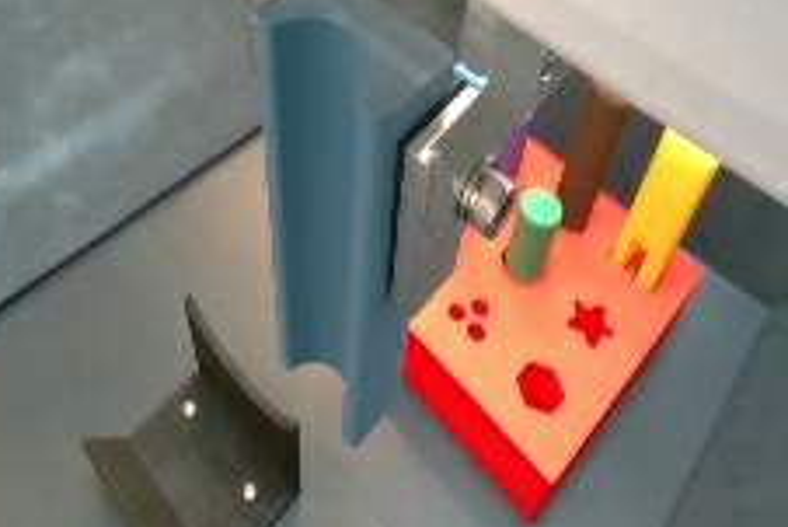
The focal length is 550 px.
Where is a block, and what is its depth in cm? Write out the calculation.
Pixel: (524, 375)
Endpoints: (456, 438), (618, 206)
Apparent size = √((618 − 456)² + (438 − 206)²) = 283 px
Real size ≈ 23.1 cm
Distance from the camera = focal length × real size ÷ apparent size = 550 × 23.1 ÷ 283 = 44.9 cm
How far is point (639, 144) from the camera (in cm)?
54.7
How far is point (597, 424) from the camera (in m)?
0.398
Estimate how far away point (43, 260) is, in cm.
50.8
